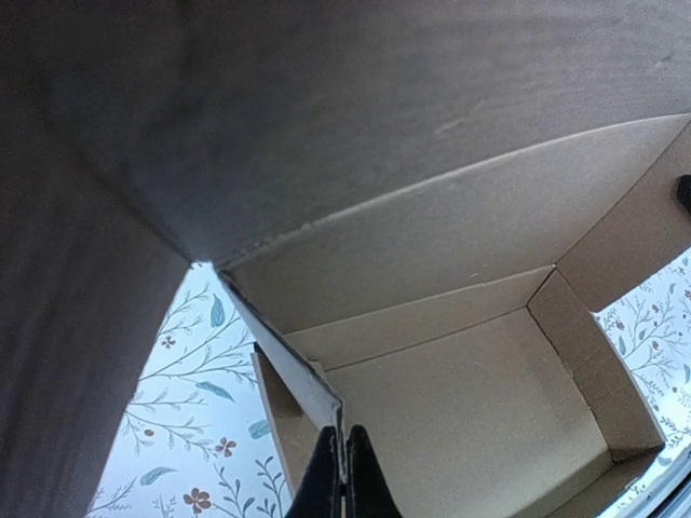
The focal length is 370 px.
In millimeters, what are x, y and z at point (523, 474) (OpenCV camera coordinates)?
(139, 169, 224)

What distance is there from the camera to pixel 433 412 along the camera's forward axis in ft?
0.82

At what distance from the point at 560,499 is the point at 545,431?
0.06m

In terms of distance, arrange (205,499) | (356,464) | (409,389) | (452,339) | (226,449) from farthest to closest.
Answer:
(452,339) > (409,389) > (226,449) > (205,499) > (356,464)

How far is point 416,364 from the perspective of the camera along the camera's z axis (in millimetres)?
277

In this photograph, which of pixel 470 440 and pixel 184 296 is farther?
pixel 184 296

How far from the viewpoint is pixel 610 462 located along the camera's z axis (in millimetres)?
223

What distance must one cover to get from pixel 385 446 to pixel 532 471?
0.12m

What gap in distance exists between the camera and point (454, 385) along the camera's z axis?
26.6 centimetres

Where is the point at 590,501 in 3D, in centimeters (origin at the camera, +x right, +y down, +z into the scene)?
(18.8, 18.8, 19.1)

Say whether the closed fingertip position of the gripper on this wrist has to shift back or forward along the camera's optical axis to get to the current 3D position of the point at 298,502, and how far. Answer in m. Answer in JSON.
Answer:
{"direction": "back", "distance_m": 0.033}

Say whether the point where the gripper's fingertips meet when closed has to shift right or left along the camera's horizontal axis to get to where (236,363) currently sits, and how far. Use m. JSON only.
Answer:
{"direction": "left", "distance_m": 0.084}

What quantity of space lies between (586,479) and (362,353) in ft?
0.74

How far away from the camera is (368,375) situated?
0.27 m

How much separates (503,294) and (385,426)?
13.6 cm

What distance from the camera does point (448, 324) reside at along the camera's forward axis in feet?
0.90

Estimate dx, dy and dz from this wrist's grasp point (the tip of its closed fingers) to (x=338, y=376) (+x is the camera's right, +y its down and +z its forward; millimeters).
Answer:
(-3, 41, 179)

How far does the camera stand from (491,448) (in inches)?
9.35

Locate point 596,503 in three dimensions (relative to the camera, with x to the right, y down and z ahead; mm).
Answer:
(187, 184, 182)

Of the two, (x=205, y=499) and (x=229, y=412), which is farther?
(x=229, y=412)

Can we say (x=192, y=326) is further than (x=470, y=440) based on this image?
Yes

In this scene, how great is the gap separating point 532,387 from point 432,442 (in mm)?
102

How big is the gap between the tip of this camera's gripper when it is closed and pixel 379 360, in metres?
0.19

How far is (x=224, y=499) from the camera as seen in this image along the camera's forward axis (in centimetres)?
20.8

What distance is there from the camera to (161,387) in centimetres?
25.6

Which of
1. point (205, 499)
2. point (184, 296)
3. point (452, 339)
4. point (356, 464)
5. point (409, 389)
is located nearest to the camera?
point (356, 464)

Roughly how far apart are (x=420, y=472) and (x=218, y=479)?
14.2 cm
